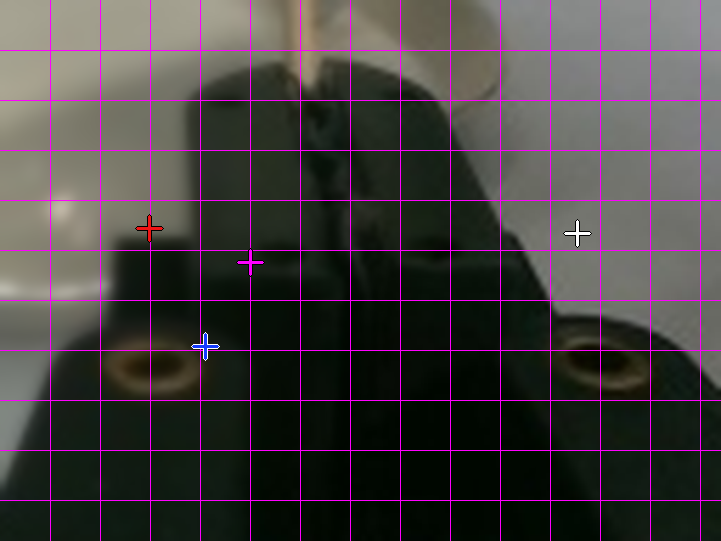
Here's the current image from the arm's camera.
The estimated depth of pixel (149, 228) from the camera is 23 cm.
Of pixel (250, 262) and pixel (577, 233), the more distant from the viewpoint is pixel (577, 233).
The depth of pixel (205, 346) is 7 cm.
